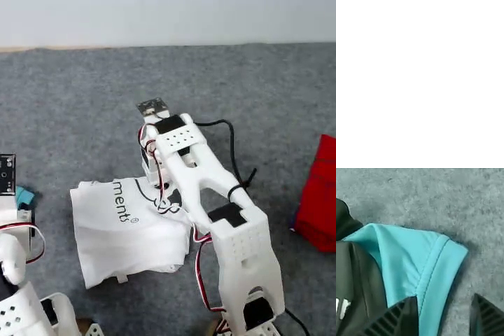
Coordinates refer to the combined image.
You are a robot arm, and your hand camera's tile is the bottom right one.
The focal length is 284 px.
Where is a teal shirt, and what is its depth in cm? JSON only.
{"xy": [416, 268], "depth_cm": 22.0}
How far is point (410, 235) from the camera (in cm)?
22.5
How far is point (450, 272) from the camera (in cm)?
22.2
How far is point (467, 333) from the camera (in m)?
0.23
